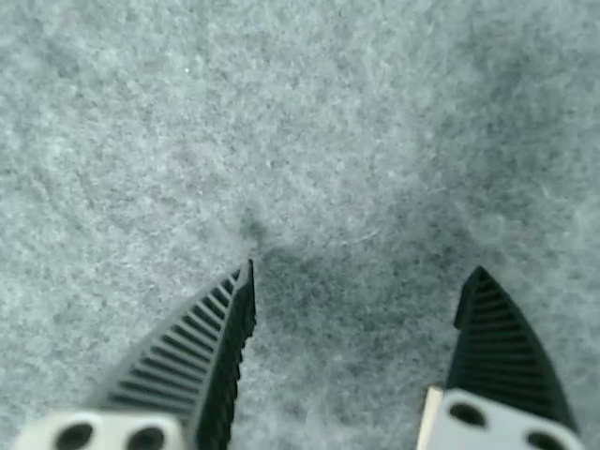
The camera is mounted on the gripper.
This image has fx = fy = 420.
Question: Is the separation between the spot at (131, 324) and the camera under 0.28 metres? True or false?
Answer: True

Question: I want to know how far the spot at (559, 221) is from the spot at (109, 36). Tell me briefly.
Answer: 0.140 metres or so.

Question: how far is it the spot at (72, 133) to the spot at (173, 394)
Tell me briefly.
Answer: Close to 0.081 metres.

